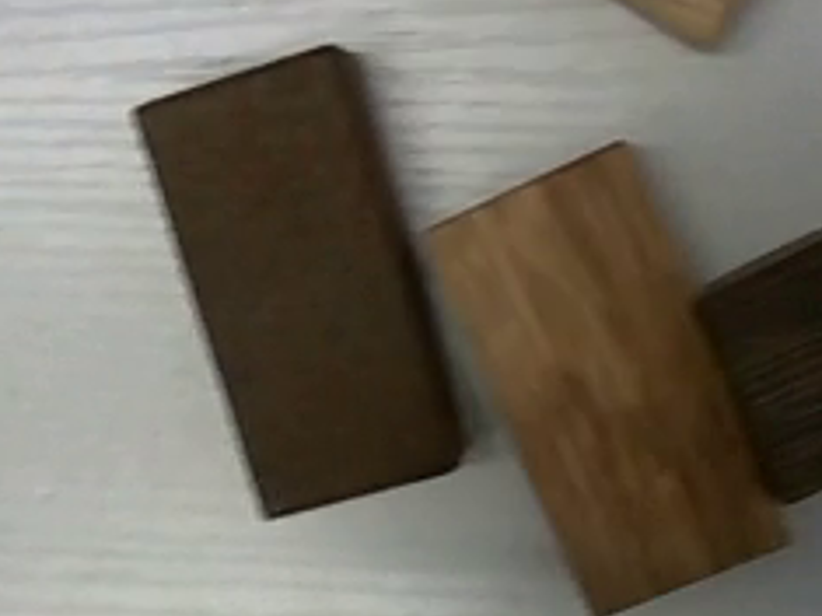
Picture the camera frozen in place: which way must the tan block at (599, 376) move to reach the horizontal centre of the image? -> Left.
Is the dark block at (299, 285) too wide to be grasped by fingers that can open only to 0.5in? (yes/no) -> Yes.
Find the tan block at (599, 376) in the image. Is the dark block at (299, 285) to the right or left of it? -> Left.
